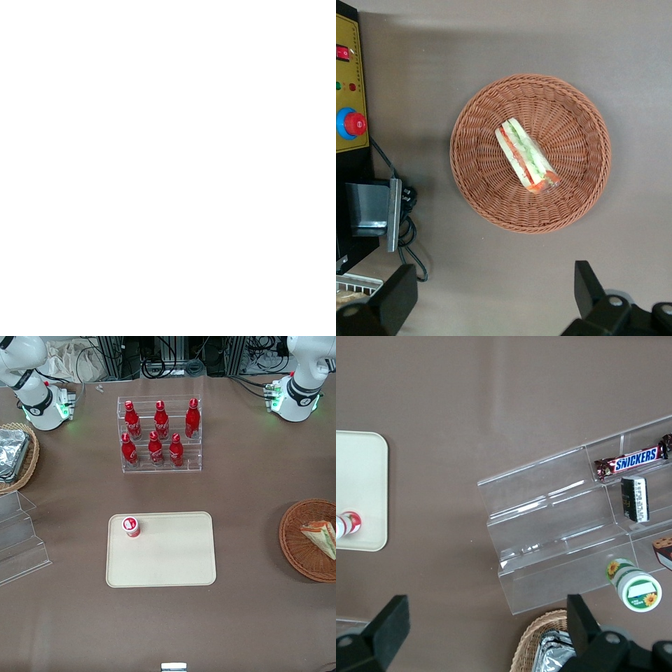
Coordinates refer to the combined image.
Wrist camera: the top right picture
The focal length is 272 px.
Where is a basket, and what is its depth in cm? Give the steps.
Pixel: (580, 199)
Opposite edges: (449, 153), (610, 153)
Apparent size = 610 - 449 = 161 px
True size ≈ 29.0 cm
Depth = focal length · true size / apparent size = 272 · 29.0 / 161 = 49.0 cm
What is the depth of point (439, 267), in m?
0.624
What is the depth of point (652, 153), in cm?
52.4
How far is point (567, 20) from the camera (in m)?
0.481
